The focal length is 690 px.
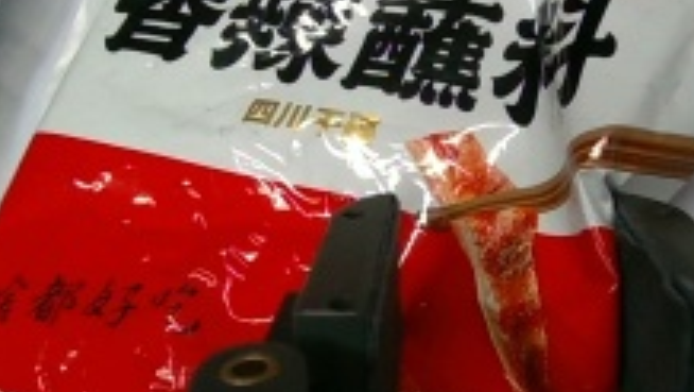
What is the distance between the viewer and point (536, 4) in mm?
122

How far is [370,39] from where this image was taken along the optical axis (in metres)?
0.133

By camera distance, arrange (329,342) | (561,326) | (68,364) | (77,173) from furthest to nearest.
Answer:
(77,173) > (68,364) > (561,326) > (329,342)

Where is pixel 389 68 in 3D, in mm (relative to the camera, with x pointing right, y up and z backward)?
(8, 23, -128)

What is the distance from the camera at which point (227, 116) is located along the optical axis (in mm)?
135

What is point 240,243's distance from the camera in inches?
4.74

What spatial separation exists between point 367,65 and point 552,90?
36 mm

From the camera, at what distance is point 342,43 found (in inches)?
5.30

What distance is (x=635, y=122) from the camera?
0.337 feet

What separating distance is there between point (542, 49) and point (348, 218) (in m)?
0.050

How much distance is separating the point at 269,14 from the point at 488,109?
0.172 feet

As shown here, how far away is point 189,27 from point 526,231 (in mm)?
84

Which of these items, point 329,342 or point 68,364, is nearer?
point 329,342

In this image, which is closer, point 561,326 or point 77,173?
point 561,326

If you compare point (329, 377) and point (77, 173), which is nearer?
point (329, 377)

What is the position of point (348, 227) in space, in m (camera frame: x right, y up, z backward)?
(0.001, -0.004, -0.089)

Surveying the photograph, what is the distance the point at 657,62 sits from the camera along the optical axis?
0.104 m

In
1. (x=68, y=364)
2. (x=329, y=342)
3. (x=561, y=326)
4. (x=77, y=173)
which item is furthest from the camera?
(x=77, y=173)

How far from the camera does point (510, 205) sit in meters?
0.107

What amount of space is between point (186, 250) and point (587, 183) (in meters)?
0.068

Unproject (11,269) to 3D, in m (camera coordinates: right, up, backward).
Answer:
(-0.059, -0.013, -0.133)

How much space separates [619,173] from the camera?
0.104 meters

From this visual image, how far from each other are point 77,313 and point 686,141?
0.334ft
